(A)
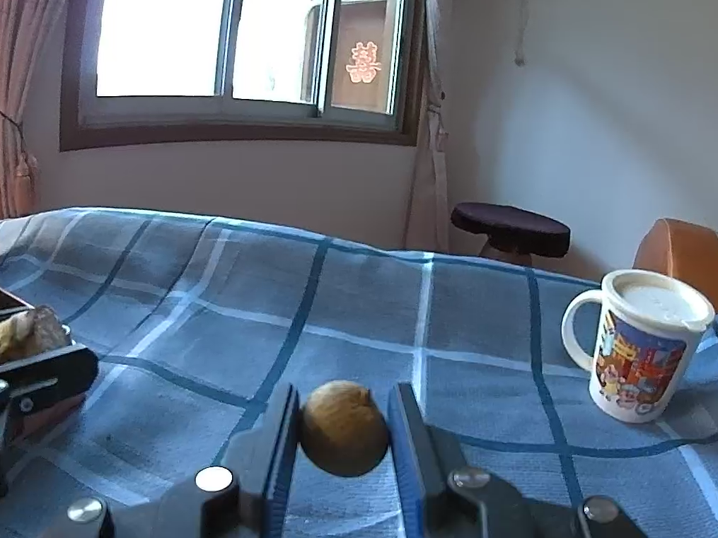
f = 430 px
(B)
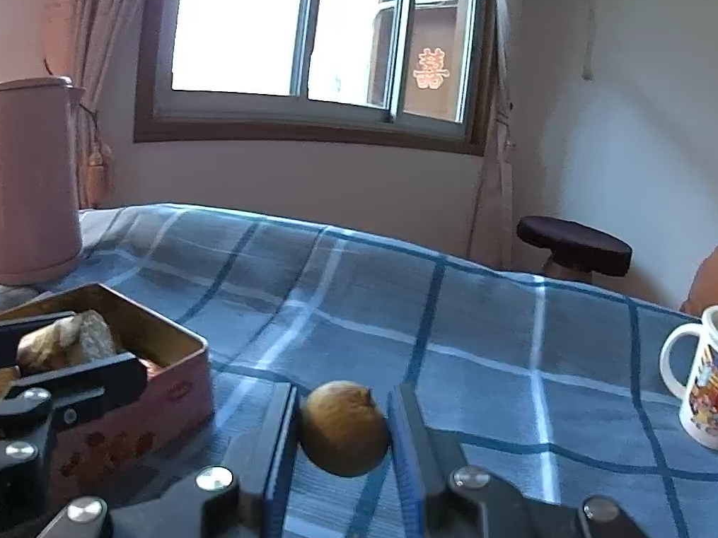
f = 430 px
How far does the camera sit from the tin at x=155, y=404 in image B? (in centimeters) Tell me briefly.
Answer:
The tin at x=155, y=404 in image B has a depth from the camera of 22 centimeters.
